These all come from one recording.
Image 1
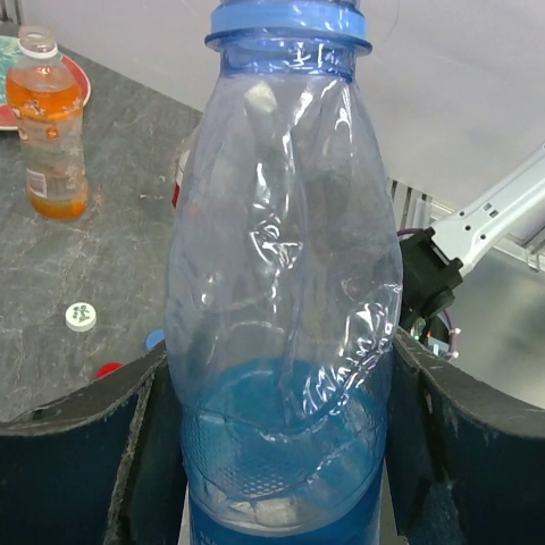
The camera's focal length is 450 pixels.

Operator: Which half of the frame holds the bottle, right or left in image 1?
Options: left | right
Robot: left
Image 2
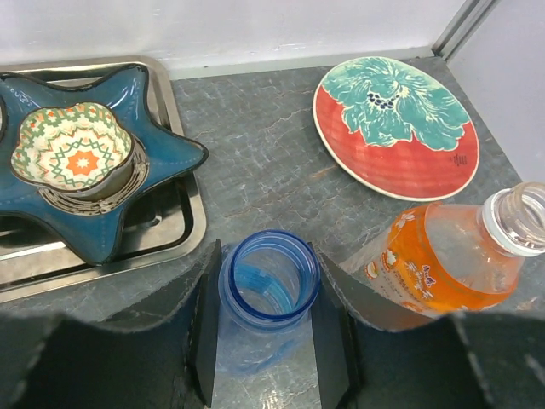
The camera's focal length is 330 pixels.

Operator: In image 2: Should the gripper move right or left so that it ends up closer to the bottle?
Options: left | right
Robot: right
